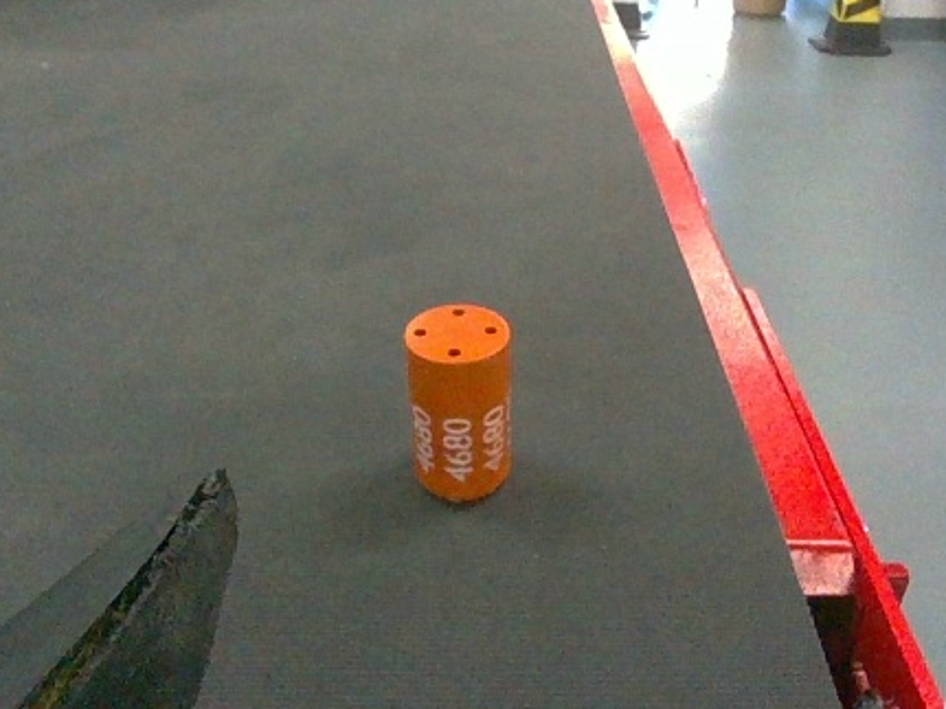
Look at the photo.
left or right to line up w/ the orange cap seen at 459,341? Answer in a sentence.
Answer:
Horizontally, the orange cap seen at 459,341 is offset from the gripper to the left.
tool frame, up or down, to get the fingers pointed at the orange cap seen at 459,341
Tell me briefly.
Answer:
You'd move down.
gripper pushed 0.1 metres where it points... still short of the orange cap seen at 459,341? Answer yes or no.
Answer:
Yes.
